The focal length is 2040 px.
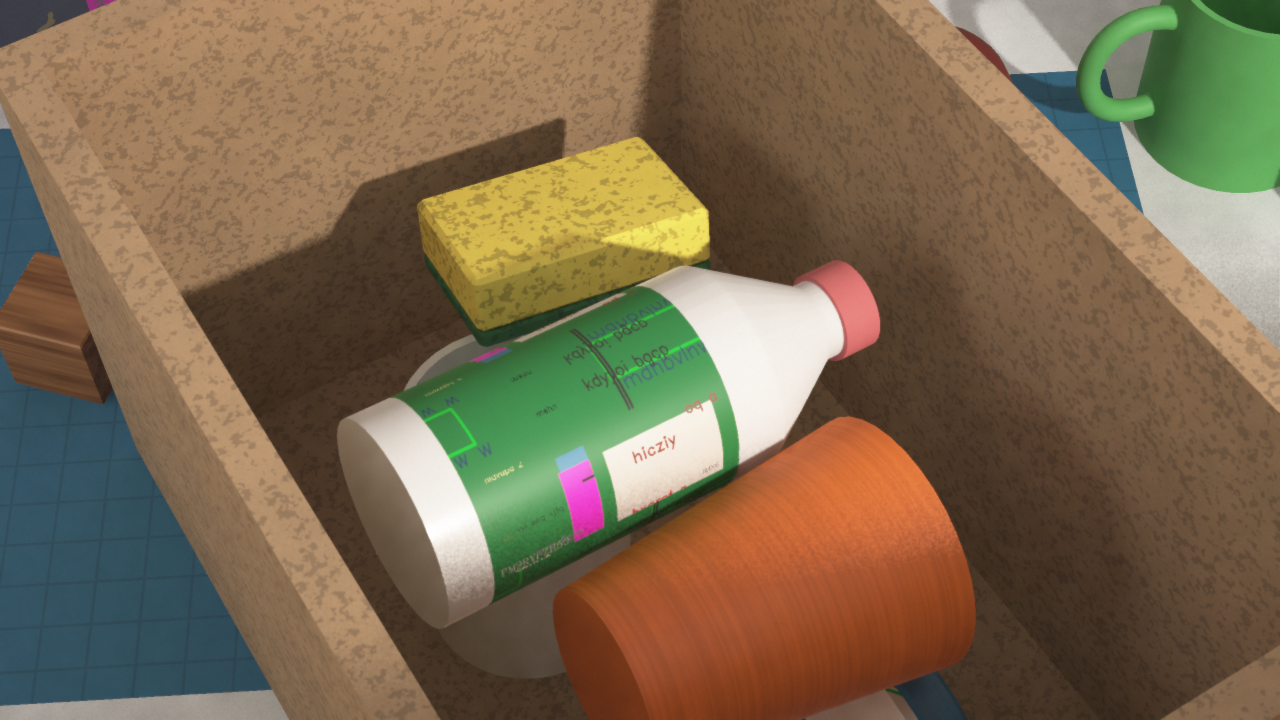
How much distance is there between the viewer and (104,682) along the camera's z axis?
2.453 ft

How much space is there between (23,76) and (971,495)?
1.170 feet

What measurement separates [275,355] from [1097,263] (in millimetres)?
340

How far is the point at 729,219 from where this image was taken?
2.711 ft

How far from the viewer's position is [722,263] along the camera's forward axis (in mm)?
854

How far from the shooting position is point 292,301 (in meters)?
0.773

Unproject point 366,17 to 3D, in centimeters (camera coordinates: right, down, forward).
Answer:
(-9.2, -11.6, 68.8)

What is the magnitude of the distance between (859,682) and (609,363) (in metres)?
0.119

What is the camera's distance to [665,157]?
837 mm

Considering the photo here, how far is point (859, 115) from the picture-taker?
682mm

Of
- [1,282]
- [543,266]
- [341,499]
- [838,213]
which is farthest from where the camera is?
[1,282]

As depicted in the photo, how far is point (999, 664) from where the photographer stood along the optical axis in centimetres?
74.2

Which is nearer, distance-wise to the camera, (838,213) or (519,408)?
(519,408)

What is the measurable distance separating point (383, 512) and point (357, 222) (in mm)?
189

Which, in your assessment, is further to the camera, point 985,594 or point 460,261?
point 985,594

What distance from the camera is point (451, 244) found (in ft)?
2.259

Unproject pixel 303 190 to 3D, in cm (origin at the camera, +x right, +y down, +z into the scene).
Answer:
(-12.1, -6.1, 73.2)

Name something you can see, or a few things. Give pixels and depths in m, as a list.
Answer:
- mug (1199, 89): 0.839 m
- block (51, 334): 0.793 m
